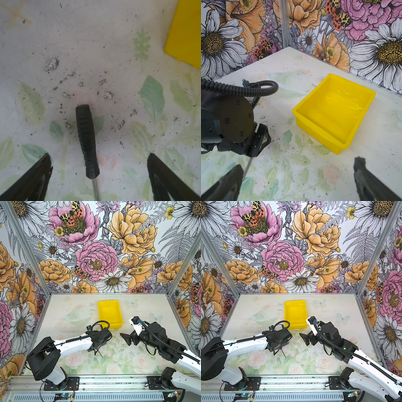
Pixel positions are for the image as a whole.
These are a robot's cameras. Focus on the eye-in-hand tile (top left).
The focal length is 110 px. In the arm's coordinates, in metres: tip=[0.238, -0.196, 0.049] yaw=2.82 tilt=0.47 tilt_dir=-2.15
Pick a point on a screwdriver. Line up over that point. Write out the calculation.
Screwdriver: pixel (87, 139)
Going straight down, the gripper lands at: (96, 149)
Offset right in the picture ~ -0.009 m
Offset up in the picture ~ 0.013 m
Picture right, in the arm's axes = (cos(yaw), sin(yaw)) = (cos(2.82), sin(2.82)) = (-0.949, 0.316)
Picture up, in the arm's axes = (-sin(yaw), cos(yaw)) = (-0.316, -0.949)
Move = offset right * picture right + offset up * picture up = -0.009 * (-0.949, 0.316) + 0.013 * (-0.316, -0.949) = (0.004, -0.015) m
New position = tip + move = (0.238, -0.196) + (0.004, -0.015) = (0.242, -0.211) m
Distance to move = sqrt(0.004**2 + (-0.015)**2) = 0.016 m
Lined up to begin with (within 0.02 m)? 0.016 < 0.02, so yes
